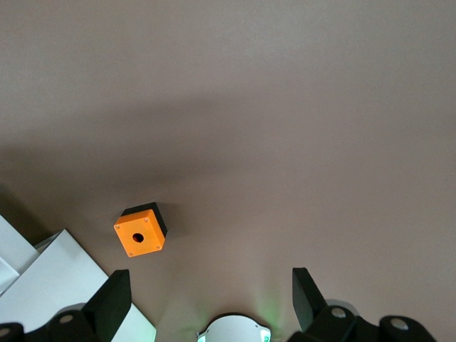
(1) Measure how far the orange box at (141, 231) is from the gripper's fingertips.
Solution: 40.0cm
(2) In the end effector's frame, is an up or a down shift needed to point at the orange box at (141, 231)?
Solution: down
